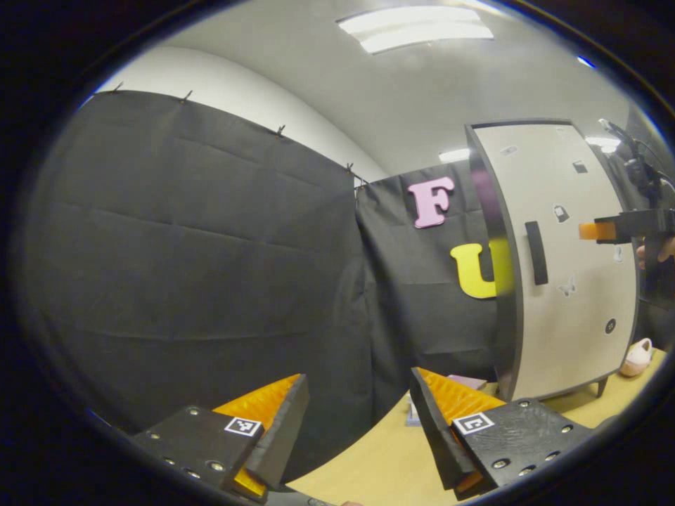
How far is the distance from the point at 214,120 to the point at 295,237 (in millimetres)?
796

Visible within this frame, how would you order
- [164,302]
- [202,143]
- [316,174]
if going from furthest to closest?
[316,174] → [202,143] → [164,302]

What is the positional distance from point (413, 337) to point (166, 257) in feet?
3.605

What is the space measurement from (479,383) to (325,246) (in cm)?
102.1

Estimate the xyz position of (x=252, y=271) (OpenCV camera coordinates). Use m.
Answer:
(-0.325, 0.079, 0.806)

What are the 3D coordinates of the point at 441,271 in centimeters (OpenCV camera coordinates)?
(51.7, 10.6, 103.2)

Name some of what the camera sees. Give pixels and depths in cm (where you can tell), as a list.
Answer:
- wooden table (368, 464)
- handle (536, 253): 33.0 cm
- cabinet door (571, 260)

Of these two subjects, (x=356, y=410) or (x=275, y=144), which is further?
(x=275, y=144)

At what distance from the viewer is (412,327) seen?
99.4cm

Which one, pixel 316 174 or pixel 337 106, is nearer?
pixel 316 174

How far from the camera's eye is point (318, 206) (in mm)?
1252

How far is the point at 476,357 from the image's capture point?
77.4 cm

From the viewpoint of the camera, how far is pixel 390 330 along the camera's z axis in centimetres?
104.7

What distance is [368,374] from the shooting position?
0.995 metres

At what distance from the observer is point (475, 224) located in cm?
102.8

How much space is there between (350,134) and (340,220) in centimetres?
243.5

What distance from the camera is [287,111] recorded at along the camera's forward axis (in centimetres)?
191.8

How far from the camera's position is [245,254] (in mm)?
808
